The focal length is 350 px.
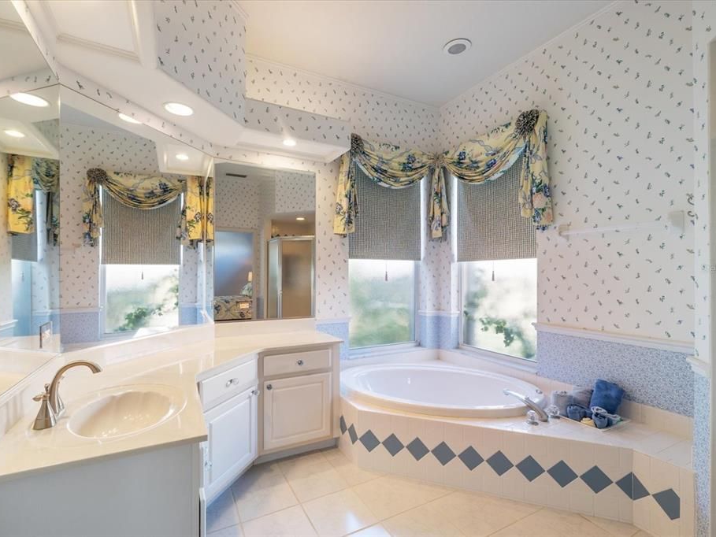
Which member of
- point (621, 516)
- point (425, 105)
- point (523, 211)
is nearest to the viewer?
point (621, 516)

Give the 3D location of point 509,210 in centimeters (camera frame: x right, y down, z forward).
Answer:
(121, -47, 288)

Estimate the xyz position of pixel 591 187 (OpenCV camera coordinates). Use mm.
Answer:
(1505, -528, 2333)

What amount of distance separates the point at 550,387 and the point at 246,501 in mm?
2139

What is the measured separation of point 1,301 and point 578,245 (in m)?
2.90

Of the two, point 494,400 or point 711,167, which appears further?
point 494,400

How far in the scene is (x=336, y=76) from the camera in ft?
9.70

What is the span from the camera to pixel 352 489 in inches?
82.4

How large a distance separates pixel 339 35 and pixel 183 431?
8.34ft

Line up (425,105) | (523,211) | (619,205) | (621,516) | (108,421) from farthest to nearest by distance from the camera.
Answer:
1. (425,105)
2. (523,211)
3. (619,205)
4. (621,516)
5. (108,421)

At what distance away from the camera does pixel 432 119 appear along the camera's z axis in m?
3.53

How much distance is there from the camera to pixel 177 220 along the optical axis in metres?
2.09

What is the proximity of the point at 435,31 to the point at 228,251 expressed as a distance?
2099 millimetres

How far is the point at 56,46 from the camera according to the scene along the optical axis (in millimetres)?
1373

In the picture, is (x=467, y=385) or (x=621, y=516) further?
(x=467, y=385)

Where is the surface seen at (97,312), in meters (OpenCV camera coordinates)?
(-1.28, 0.21, 1.67)

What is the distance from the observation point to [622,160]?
219 cm

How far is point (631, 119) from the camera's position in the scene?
2151 mm

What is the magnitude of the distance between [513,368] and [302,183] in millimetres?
2282

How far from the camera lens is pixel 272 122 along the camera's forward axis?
240 cm

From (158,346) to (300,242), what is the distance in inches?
51.1

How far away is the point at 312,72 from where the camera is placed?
2.88m

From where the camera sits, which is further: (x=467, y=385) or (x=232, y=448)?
(x=467, y=385)
